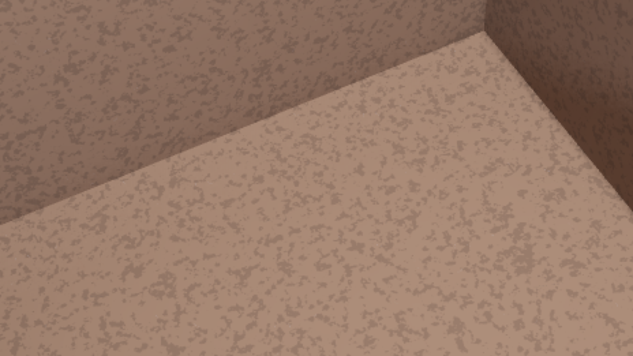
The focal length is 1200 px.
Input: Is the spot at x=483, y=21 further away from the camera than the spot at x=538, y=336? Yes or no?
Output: yes
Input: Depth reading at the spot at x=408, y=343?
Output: about 50.6 centimetres
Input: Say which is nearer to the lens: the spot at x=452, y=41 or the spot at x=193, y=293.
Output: the spot at x=193, y=293
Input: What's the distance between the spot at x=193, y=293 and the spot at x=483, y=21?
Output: about 20.8 centimetres
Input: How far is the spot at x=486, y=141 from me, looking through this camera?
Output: about 57.1 centimetres
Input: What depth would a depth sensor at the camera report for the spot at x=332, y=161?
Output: about 56.9 centimetres
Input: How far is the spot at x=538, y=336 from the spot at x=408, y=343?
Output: about 5.5 centimetres
